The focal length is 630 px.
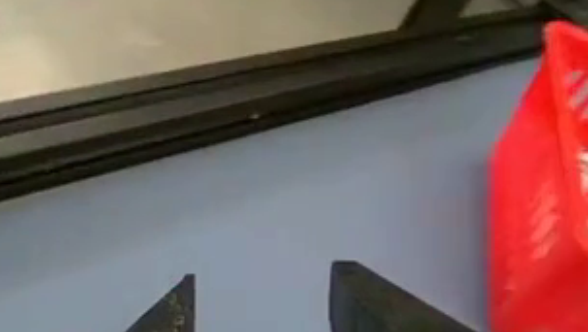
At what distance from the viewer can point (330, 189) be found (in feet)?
0.726

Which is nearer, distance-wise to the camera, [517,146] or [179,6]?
[517,146]

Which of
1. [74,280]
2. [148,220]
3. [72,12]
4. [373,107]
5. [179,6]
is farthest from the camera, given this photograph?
[179,6]

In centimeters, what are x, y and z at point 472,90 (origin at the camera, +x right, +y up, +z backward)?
(7.8, 3.4, -29.8)

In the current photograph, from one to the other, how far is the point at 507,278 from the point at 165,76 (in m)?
0.124

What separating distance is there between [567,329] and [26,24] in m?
1.486

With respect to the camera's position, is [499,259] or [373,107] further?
[373,107]

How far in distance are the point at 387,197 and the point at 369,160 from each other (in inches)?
0.66

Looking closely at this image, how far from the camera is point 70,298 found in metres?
0.157

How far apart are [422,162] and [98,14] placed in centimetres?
147.2

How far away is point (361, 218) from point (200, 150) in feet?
0.193

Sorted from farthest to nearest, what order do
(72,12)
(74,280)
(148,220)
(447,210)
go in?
(72,12)
(447,210)
(148,220)
(74,280)

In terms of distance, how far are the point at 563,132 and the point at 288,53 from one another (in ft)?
0.312

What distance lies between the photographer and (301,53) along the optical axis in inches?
9.43

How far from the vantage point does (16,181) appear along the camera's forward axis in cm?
16.8

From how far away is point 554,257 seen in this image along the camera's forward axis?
17.6cm

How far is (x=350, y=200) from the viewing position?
0.221m

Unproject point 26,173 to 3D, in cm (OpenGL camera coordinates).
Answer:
(-7.6, -0.2, -16.9)

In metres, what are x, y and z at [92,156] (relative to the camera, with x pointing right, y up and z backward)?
(-0.061, 0.003, -0.182)

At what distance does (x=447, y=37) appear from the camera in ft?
0.981

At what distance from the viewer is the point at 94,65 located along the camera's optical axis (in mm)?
1435

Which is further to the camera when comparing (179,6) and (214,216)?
(179,6)

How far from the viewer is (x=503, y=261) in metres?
0.212
